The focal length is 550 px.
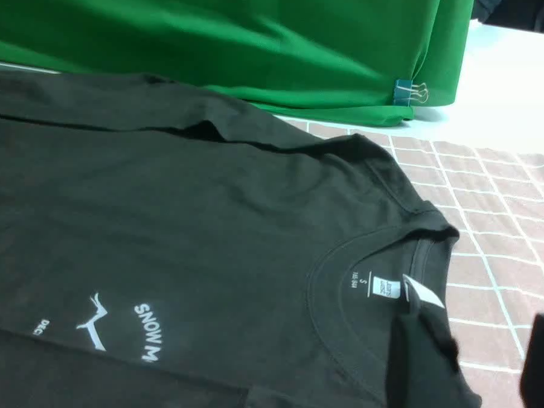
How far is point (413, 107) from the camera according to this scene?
67.5 cm

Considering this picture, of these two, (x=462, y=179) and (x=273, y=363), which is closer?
(x=273, y=363)

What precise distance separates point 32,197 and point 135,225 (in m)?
0.088

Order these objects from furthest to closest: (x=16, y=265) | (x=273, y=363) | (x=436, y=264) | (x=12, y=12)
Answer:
1. (x=12, y=12)
2. (x=436, y=264)
3. (x=16, y=265)
4. (x=273, y=363)

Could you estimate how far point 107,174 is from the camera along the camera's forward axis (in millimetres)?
477

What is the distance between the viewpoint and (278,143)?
565 millimetres

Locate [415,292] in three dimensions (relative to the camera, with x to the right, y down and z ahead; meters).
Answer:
(0.099, 0.061, 0.377)

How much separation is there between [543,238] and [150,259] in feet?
1.082

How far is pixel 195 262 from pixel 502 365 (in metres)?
0.212

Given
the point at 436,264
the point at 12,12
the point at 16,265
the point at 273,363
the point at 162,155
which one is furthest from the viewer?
the point at 12,12

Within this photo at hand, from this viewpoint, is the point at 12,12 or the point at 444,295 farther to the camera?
the point at 12,12

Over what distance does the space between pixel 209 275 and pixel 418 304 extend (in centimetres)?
14.3

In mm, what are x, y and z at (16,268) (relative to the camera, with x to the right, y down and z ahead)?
(-168, 42, 362)

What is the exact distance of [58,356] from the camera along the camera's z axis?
306mm

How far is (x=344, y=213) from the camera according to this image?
1.539ft

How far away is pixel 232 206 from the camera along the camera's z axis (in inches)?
18.10

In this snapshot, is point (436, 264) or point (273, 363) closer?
point (273, 363)

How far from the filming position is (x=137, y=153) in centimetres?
51.5

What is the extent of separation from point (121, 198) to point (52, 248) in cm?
8.0

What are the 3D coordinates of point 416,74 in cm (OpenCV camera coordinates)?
(17.7, -15.8, 67.1)

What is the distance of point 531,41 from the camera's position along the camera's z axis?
1098mm

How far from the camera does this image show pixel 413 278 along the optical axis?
0.405 m

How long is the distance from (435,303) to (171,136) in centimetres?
31.0
